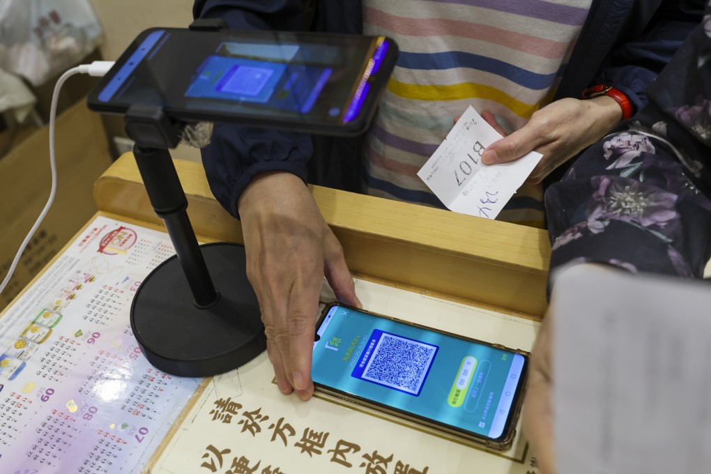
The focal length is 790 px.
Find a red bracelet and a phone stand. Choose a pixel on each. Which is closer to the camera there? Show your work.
Red bracelet: at (612, 95), depth: about 63.3 cm
Phone stand: at (187, 277), depth: about 51.7 cm
Compare the depths: 51.7 < 63.3
Closer to the camera: phone stand
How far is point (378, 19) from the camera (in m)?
0.62
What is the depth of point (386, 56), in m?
0.42
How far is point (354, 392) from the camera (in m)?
0.49
